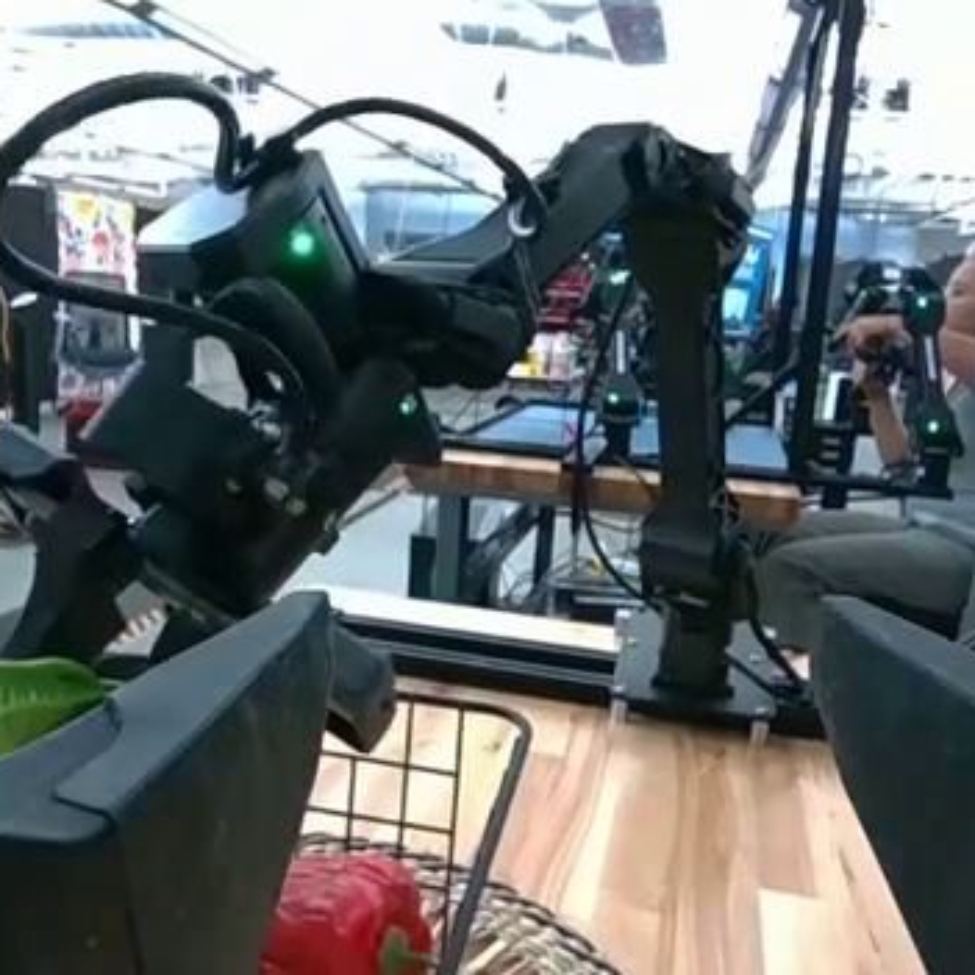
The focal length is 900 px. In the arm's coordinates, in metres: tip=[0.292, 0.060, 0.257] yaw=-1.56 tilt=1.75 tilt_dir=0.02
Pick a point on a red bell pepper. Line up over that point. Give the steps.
Red bell pepper: at (351, 929)
Where the gripper would land: below the image
Offset right in the image ≈ -0.061 m
Offset up in the image ≈ 0.215 m
Image right, in the arm's axes = (cos(yaw), sin(yaw)) = (cos(-1.56), sin(-1.56)) = (0.011, -1.000)
Image up, in the arm's axes = (-sin(yaw), cos(yaw)) = (1.000, 0.011)
Move = offset right × image right + offset up × image up = -0.061 × (0.011, -1.000) + 0.215 × (1.000, 0.011) = (0.214, 0.063) m
New position = tip + move = (0.292, 0.060) + (0.214, 0.063) = (0.506, 0.123) m
Length of the move = √(0.214² + 0.063²) = 0.223 m
Lined up before moving (within 0.02 m)? 0.223 ≥ 0.02, so no
